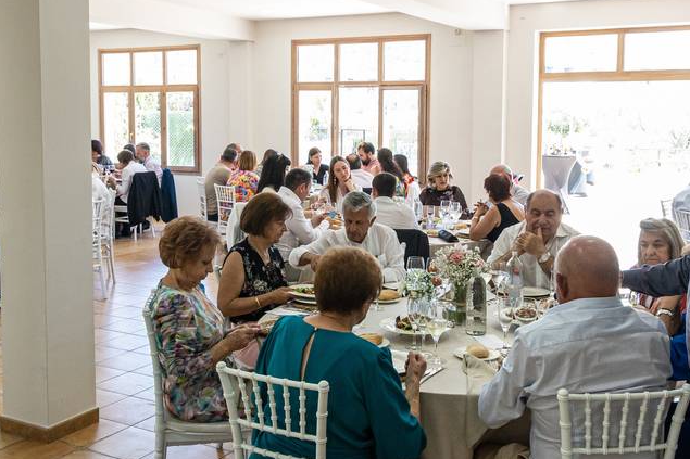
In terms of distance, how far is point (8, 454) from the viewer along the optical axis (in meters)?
3.74

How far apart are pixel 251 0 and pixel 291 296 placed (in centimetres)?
671

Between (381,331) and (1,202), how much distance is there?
2139mm

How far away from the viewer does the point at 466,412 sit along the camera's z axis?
93.3 inches

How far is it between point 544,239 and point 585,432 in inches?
70.3

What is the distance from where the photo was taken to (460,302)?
9.93 ft

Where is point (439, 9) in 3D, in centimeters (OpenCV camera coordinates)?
(98, -228, 744)

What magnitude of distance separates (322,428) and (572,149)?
26.6ft

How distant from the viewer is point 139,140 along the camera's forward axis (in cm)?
1246

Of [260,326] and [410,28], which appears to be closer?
[260,326]

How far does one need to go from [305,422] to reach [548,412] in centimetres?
70

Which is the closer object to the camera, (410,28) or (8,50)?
(8,50)

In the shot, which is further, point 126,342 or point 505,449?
point 126,342

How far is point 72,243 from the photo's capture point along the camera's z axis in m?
3.84

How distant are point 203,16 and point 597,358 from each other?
29.6 ft

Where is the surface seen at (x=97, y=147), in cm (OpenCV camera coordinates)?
(-326, -109, 969)

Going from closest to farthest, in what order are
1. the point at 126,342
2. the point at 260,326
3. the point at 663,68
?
the point at 260,326, the point at 126,342, the point at 663,68

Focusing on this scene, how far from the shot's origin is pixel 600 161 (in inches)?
369

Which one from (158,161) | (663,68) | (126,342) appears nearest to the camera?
(126,342)

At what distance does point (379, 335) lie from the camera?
285cm

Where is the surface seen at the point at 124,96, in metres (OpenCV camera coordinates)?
(-3.77, -2.29, 12.53)

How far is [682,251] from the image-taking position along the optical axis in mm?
3121

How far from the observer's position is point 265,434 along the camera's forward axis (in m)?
2.25
